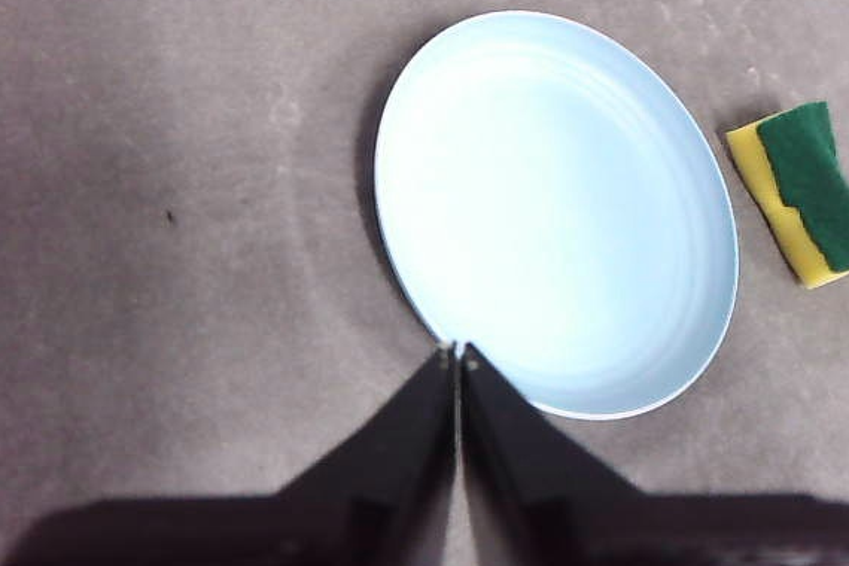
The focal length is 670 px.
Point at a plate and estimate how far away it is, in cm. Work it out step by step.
Location: (557, 221)
Endpoints: (389, 96), (726, 326)
Apparent size = √((726 − 389)² + (326 − 96)²) = 408 px
True size ≈ 20.0 cm
Depth = focal length × true size / apparent size = 670 × 20.0 / 408 = 32.8 cm
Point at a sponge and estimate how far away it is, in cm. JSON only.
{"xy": [828, 231], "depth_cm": 39.8}
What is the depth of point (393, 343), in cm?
28.8
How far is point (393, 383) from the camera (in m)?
0.28
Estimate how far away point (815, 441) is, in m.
0.38
